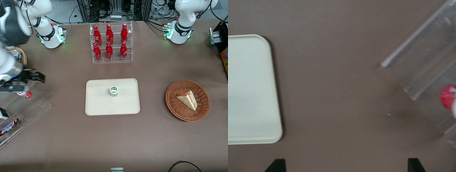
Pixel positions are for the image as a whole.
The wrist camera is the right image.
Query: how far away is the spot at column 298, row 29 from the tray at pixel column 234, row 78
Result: approximately 19.7 centimeters
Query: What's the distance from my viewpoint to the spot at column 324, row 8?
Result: approximately 46.5 centimeters
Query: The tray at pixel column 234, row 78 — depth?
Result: approximately 52.3 centimeters
